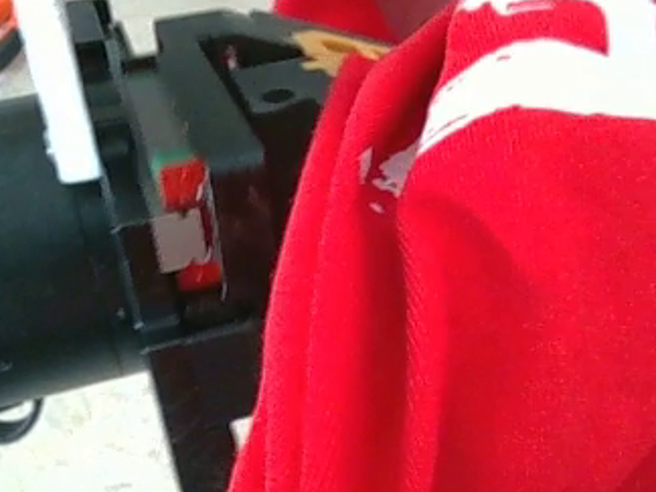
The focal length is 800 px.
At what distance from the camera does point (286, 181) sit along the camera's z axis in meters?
0.126

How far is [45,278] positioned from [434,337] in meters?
0.080

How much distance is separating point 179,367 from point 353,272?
2.08 inches

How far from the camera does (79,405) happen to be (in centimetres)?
45.1

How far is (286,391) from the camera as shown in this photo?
0.069 metres

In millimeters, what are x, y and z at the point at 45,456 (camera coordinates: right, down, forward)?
(-169, 126, 466)

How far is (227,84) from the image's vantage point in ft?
0.462

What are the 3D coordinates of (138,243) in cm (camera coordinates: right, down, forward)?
(-2.6, 0.0, 11.0)

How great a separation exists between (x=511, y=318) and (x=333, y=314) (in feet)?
0.055

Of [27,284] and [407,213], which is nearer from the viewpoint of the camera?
[407,213]

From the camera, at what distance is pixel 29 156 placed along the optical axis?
5.13 inches

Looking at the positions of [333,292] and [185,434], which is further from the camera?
[185,434]

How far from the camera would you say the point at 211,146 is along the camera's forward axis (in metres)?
0.111

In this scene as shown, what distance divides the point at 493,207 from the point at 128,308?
0.077 meters

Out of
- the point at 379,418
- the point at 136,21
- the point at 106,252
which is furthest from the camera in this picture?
the point at 136,21

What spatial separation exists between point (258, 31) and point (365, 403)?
0.104 m

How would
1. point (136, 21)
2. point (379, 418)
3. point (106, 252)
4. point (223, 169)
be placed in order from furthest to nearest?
point (136, 21) > point (106, 252) > point (223, 169) > point (379, 418)

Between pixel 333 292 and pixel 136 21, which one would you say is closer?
pixel 333 292

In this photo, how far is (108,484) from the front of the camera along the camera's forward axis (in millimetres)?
422

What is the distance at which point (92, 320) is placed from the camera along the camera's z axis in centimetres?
13.2

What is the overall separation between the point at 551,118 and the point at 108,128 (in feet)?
0.234

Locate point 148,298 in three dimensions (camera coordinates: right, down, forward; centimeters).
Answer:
(-2.6, 0.8, 11.3)

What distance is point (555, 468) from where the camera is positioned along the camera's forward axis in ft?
0.228
